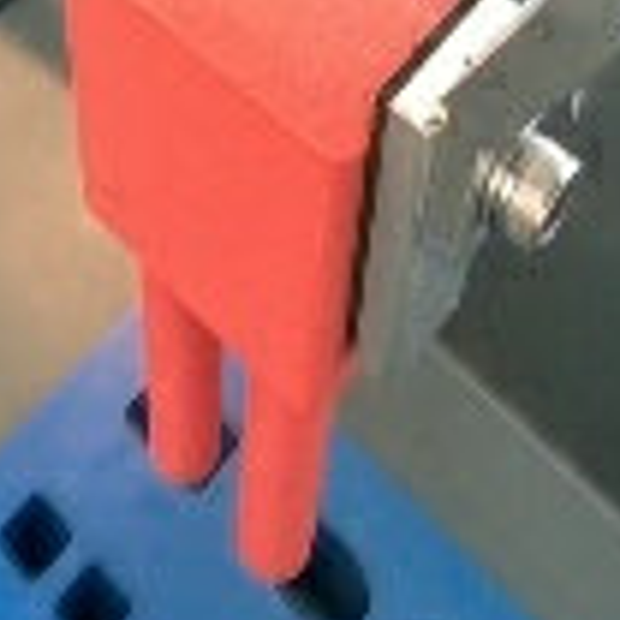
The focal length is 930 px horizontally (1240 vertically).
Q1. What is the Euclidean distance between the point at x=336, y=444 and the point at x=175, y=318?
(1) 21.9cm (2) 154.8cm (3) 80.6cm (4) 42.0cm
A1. (1)

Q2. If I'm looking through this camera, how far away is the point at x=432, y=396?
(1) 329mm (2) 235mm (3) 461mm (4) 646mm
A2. (3)

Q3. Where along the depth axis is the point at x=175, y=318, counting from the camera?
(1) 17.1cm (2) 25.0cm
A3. (1)

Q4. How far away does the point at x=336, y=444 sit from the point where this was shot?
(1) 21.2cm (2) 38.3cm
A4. (2)

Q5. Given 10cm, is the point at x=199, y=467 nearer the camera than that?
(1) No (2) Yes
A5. (1)

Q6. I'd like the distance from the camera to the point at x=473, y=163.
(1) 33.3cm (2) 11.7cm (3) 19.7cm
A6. (2)

